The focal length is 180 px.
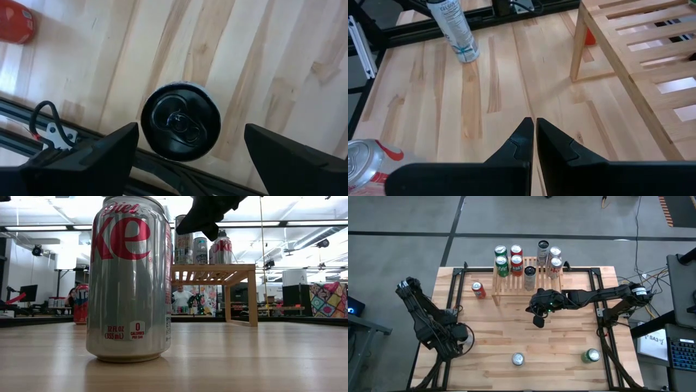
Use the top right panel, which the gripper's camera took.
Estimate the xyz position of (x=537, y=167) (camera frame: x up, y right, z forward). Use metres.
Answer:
(-0.117, 0.029, 0.292)

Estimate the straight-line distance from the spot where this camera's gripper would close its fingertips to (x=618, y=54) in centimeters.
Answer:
13.4

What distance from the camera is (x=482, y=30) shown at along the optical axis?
505 mm

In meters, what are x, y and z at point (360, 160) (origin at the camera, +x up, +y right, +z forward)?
(-0.075, -0.187, 0.205)

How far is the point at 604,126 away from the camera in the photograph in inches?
12.34

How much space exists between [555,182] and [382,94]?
494 millimetres

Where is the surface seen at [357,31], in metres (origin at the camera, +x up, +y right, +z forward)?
(0.155, -0.392, 0.421)

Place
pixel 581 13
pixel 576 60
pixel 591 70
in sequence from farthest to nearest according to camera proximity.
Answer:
1. pixel 591 70
2. pixel 576 60
3. pixel 581 13

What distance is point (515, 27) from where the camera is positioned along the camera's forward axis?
493 mm

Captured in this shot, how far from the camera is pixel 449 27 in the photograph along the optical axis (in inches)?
13.84

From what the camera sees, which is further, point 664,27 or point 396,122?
point 396,122

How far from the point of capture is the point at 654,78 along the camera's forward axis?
16.3cm

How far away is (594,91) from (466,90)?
0.27 meters

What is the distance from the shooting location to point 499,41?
47.2 centimetres

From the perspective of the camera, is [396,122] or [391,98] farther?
[391,98]

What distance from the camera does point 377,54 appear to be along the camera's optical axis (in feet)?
1.62

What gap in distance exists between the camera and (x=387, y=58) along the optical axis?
48.9 centimetres

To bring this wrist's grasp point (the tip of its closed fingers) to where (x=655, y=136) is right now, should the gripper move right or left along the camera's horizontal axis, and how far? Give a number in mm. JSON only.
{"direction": "right", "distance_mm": 104}

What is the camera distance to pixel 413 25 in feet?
1.73

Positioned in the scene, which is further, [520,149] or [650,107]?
[650,107]

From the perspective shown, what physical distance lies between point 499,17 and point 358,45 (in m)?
0.36

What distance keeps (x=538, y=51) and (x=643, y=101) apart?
0.31 metres

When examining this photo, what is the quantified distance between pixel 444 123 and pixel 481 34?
27.2 centimetres

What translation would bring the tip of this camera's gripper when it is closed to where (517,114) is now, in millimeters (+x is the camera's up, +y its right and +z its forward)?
(-18, -16, 238)

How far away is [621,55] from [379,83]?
52.4 centimetres

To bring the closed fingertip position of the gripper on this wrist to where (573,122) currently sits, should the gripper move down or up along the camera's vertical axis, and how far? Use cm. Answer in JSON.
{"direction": "down", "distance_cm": 3.0}

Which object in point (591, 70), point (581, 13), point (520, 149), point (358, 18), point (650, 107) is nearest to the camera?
point (520, 149)
